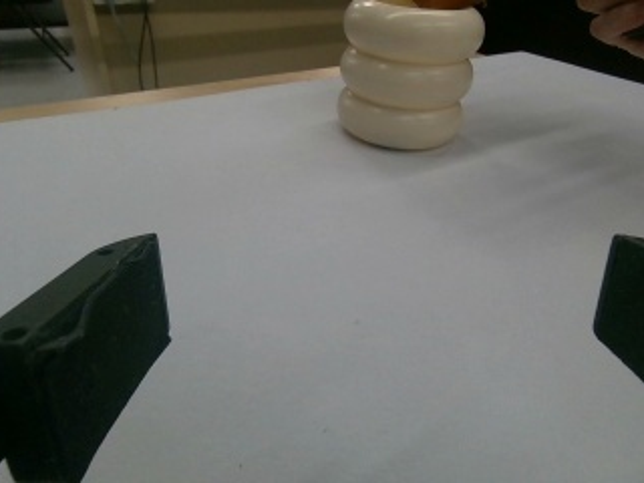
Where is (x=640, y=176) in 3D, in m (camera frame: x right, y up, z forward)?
(0.247, 0.051, 0.328)

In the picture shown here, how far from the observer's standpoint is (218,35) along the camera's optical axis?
1.475m

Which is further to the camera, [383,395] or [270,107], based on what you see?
[270,107]

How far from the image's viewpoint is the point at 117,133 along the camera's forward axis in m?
0.341

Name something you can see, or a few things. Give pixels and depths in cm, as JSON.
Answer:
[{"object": "distant cream holder", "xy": [411, 77], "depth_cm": 30.7}]

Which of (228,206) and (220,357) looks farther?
(228,206)

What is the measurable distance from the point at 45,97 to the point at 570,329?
115.04 inches

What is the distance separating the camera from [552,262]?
0.234 m

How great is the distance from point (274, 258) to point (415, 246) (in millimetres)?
78

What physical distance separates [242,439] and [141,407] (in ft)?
0.126

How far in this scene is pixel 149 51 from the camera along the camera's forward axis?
4.635ft

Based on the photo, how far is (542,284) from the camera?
21.8cm

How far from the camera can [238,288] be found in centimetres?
20.6

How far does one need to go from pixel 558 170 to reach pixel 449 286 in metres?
0.183

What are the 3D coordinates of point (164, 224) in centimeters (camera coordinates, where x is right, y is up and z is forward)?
(-8.8, 1.0, 24.6)

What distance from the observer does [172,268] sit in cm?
21.6

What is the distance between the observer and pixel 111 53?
1.390m

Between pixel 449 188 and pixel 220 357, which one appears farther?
pixel 449 188
